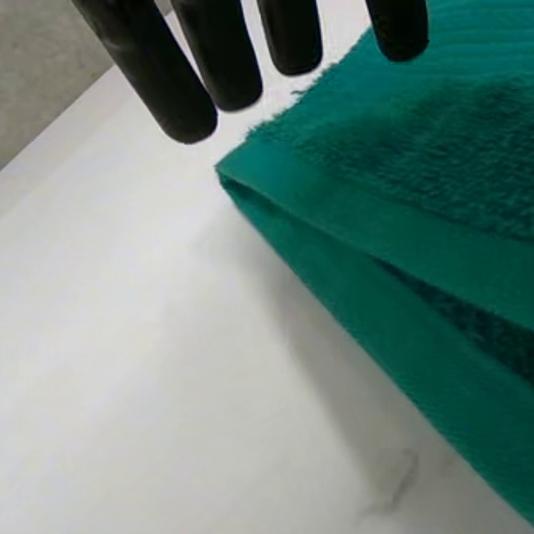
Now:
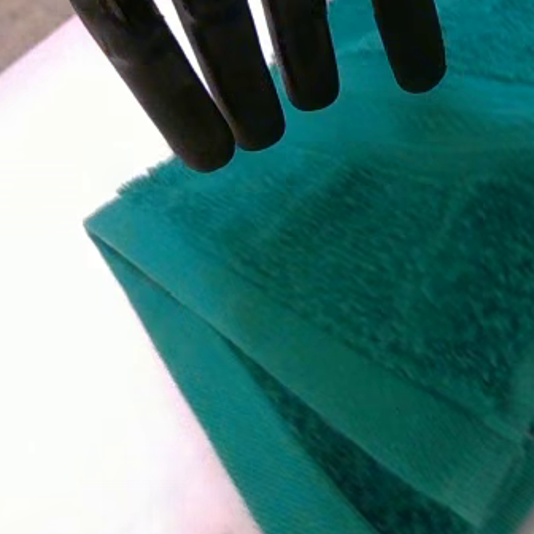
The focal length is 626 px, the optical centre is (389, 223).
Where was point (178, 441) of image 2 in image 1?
[334, 363]
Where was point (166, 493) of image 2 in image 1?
[327, 413]
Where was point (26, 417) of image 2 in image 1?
[169, 356]
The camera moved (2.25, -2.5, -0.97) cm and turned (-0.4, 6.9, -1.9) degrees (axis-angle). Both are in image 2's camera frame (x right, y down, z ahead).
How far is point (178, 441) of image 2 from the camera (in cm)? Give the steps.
In image 1: (334, 363)
Lens distortion: small
Corrected for the turn = (334, 363) rotated by (0.4, -6.9, 1.9) degrees = (252, 358)
Parallax in y = 358 − 441 = -83 px
Pixels from centre = 358 − 223 = 135 px
Depth = (focal length × move down − pixels from centre × move ahead) ÷ parallax = (626 × (-2.5) − 135 × (-0.97)) ÷ (-83) = (-1565 − (-130.95)) ÷ (-83) = -1434.05 ÷ (-83) = 17.3 cm
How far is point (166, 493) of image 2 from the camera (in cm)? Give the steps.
In image 1: (327, 413)
Lens distortion: small
Corrected for the turn = (327, 413) rotated by (0.4, -6.9, 1.9) degrees = (243, 409)
Parallax in y = 409 − 493 = -84 px
Pixels from centre = 409 − 223 = 186 px
Depth = (focal length × move down − pixels from centre × move ahead) ÷ parallax = (626 × (-2.5) − 186 × (-0.97)) ÷ (-84) = (-1565 − (-180.42)) ÷ (-84) = -1384.58 ÷ (-84) = 16.5 cm
